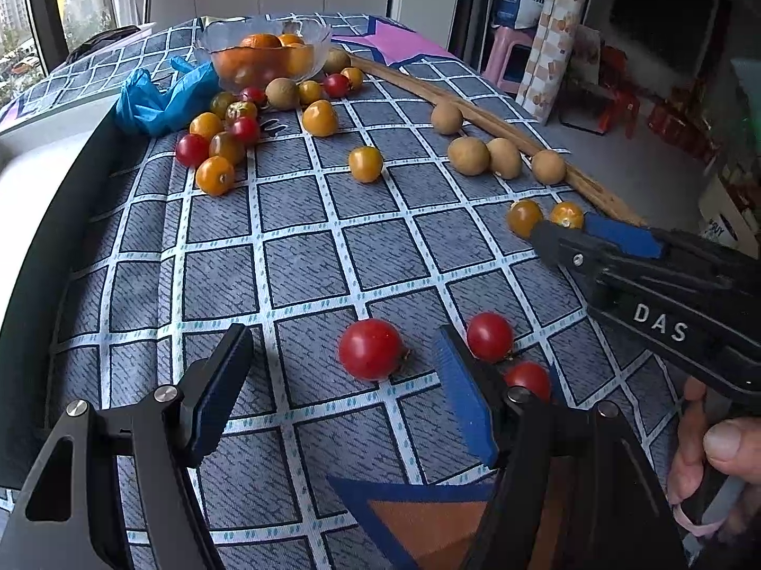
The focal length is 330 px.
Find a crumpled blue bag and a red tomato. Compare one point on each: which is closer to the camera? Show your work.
Crumpled blue bag: at (162, 97), depth ≈ 21.3 cm
Red tomato: at (370, 349), depth ≈ 10.7 cm
Comparison: 10.7 < 21.3
Closer: red tomato
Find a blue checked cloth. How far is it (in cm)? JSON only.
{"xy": [284, 242], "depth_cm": 15.6}
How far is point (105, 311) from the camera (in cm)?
12.1
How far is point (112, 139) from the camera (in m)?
0.184
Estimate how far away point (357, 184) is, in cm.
18.5
